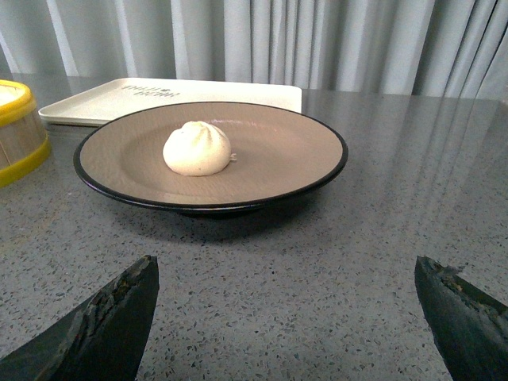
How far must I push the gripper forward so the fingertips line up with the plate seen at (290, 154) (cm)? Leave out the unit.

19.9

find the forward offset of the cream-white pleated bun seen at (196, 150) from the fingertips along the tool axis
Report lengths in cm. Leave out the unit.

15.9

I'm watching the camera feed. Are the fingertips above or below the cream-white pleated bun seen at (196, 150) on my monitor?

below

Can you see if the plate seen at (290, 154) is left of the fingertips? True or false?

false

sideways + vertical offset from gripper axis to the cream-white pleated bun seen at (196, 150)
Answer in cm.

5.4 to the left; 2.6 down

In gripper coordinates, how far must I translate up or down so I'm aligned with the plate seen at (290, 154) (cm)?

4.6 down

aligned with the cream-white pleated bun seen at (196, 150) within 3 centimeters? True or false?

false

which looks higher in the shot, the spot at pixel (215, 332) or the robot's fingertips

the robot's fingertips

